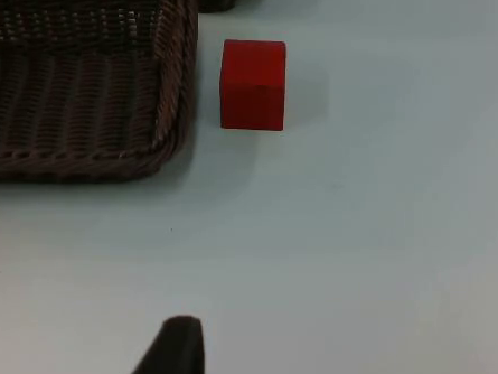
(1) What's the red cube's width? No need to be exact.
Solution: 5 centimeters
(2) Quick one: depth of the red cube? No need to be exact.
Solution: 49 centimeters
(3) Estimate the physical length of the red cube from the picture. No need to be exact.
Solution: 7 centimeters
